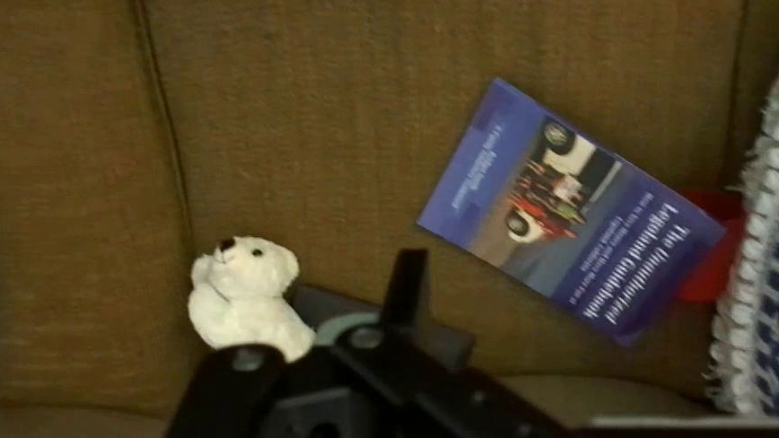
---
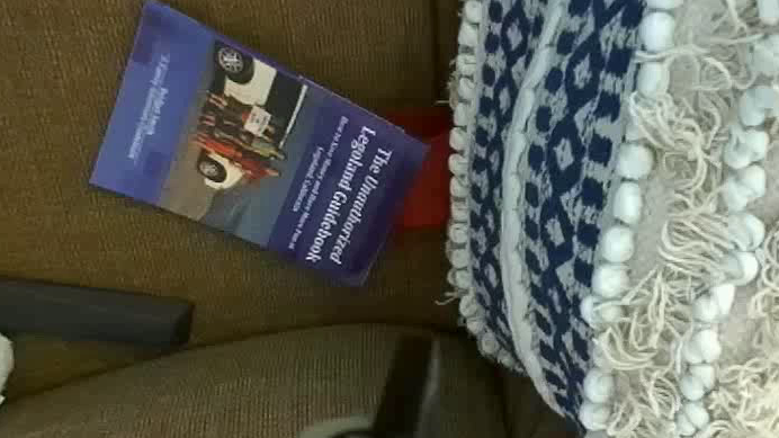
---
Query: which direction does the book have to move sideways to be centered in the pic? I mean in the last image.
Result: right
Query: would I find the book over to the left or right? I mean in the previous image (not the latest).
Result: right
